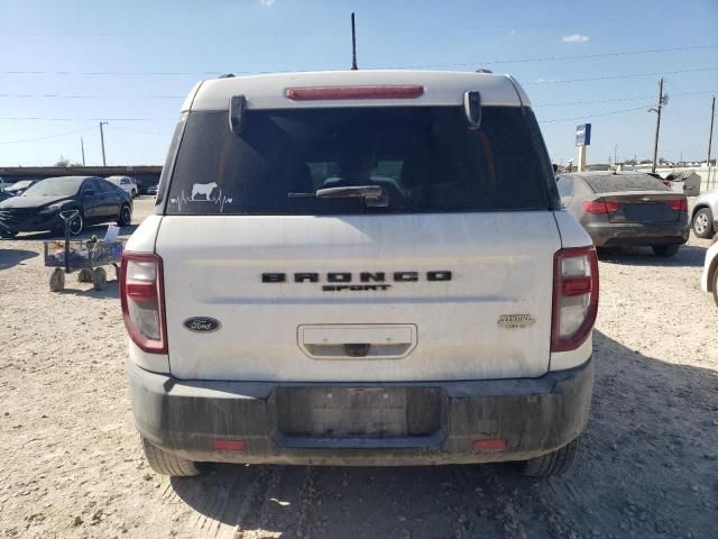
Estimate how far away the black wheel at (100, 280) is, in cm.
802.3
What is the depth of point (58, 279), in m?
7.902
